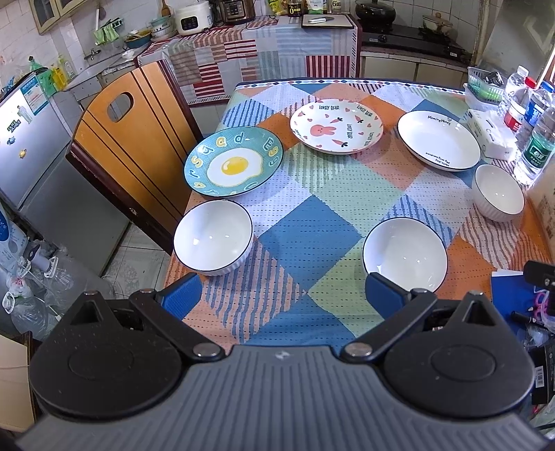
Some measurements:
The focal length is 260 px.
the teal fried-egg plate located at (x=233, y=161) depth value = 20.1 inches.
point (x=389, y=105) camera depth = 23.2 inches.
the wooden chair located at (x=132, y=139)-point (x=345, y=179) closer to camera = Point (x=345, y=179).
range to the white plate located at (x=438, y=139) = 19.3 inches.
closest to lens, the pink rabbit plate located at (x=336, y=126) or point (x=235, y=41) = The pink rabbit plate located at (x=336, y=126).
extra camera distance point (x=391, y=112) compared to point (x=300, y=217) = 5.9 inches.
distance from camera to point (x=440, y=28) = 41.1 inches.
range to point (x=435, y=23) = 40.5 inches.
